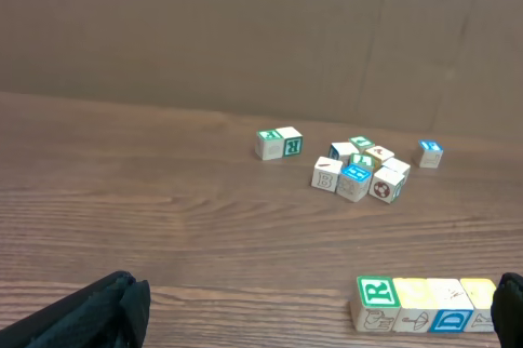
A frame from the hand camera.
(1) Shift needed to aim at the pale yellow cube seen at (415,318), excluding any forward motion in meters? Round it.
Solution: right by 0.08 m, then down by 0.15 m
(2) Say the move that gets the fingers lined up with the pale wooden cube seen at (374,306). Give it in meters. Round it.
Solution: right by 0.05 m, then down by 0.13 m
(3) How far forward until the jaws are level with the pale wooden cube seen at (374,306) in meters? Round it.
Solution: 0.12 m
